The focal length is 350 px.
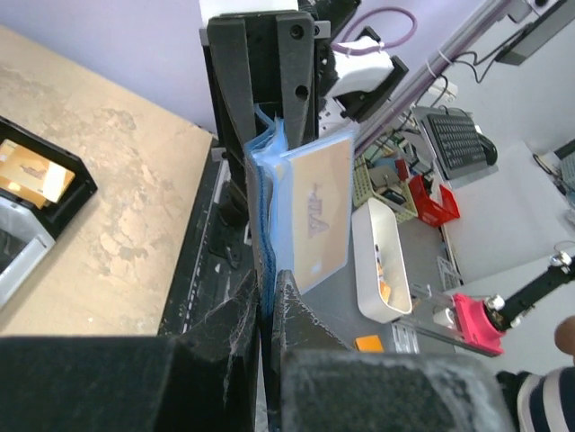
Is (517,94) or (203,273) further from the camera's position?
(517,94)

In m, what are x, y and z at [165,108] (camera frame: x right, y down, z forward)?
(-0.317, -0.277, 0.873)

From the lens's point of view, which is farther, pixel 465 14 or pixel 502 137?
pixel 502 137

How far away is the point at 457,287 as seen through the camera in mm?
2822

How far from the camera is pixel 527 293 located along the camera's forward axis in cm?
93.4

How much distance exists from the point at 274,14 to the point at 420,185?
2.954 meters

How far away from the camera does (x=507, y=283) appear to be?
2.472 meters

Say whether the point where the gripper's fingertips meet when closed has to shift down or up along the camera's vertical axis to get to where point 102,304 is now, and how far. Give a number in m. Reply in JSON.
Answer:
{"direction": "down", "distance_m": 0.104}

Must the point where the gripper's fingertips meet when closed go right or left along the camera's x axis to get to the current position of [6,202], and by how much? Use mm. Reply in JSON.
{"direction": "left", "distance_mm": 363}

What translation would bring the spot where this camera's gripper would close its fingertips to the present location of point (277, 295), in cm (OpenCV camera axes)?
(0.3, 0.0, -3.6)

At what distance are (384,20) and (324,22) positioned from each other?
60.7 centimetres

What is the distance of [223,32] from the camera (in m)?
0.190

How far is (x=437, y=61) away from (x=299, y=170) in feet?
2.412

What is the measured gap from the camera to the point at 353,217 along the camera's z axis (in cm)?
100.2

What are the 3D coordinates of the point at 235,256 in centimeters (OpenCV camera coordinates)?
(-11.4, 7.5, 70.8)

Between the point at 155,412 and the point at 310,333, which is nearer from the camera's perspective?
the point at 155,412

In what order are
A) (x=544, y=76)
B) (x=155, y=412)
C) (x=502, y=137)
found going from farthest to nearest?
(x=502, y=137)
(x=544, y=76)
(x=155, y=412)

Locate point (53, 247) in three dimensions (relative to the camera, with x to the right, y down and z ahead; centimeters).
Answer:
(-36.3, 4.4, 52.6)

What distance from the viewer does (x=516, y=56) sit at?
0.632 meters

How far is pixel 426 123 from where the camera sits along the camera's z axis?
28.59 inches

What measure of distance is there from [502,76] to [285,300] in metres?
2.869

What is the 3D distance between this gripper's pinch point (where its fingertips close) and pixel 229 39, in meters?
0.134

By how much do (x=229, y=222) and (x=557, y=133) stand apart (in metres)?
3.038

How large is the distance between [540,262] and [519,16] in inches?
86.00

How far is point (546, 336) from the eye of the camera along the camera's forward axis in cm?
198.6

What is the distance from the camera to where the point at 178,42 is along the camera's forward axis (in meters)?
0.753

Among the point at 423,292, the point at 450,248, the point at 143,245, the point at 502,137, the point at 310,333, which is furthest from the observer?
the point at 450,248
